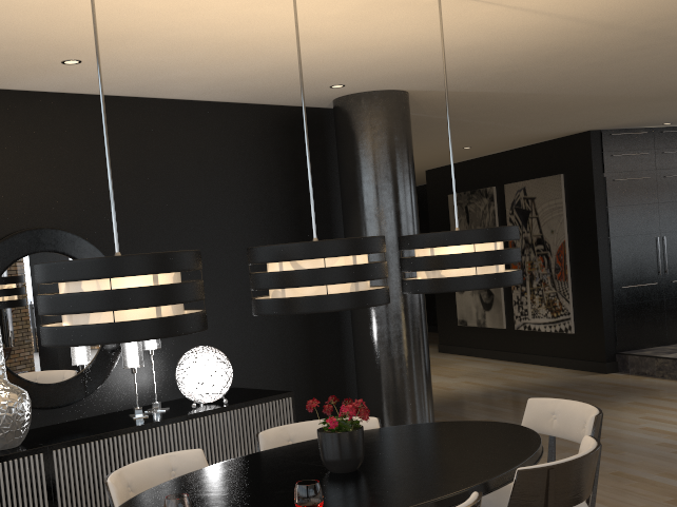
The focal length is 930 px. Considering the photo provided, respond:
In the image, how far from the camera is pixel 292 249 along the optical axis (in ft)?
11.0

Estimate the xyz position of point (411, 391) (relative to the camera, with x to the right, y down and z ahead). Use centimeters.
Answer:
(52, 99, 667)

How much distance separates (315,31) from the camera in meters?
4.72

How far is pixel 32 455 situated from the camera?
461 cm

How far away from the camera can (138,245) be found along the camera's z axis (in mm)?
5871

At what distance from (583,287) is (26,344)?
733 centimetres

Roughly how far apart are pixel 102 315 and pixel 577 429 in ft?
8.52

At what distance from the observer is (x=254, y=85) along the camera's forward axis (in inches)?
236

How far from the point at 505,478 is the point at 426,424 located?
106 centimetres

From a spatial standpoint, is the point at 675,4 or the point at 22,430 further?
the point at 675,4

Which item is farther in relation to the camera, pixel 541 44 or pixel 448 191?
pixel 448 191

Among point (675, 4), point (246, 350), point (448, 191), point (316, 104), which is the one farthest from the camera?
point (448, 191)

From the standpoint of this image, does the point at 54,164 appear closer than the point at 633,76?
Yes

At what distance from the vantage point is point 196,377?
5.51 m

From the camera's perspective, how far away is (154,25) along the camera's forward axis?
4287mm

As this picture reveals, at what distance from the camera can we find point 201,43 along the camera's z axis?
4.73 meters

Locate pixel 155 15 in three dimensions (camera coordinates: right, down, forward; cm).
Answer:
(-81, -104, 411)

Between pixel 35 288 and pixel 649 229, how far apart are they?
7.74 metres

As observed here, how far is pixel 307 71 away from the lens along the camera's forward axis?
5708 mm

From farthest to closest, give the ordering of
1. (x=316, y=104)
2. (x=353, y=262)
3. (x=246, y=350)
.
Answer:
(x=316, y=104) > (x=246, y=350) > (x=353, y=262)

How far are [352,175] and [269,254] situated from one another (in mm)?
3367

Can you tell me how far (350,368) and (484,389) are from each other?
11.3 ft

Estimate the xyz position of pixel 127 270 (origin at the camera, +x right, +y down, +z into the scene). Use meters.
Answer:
(-0.63, 0.05, 2.72)
